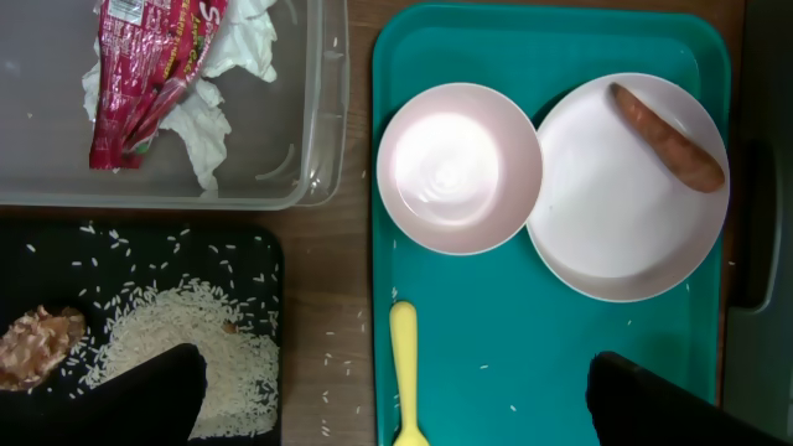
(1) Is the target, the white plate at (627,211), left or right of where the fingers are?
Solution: right
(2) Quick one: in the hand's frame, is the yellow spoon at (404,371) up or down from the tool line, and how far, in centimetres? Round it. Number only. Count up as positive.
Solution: -18
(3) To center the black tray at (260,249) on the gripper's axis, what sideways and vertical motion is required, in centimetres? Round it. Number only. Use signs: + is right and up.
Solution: [-11, -8]
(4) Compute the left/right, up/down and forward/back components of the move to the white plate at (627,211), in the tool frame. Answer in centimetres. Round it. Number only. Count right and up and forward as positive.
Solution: [20, -7, 25]
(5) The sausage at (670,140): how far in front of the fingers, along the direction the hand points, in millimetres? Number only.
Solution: 248
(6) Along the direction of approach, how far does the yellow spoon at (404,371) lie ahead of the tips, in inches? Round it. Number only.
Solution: 7
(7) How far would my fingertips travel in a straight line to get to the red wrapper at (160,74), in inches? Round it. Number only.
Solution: 10
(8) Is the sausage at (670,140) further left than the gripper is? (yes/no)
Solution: No.
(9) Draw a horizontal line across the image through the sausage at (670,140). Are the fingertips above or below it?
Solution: Below.
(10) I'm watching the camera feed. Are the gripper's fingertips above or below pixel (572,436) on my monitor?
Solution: Above.
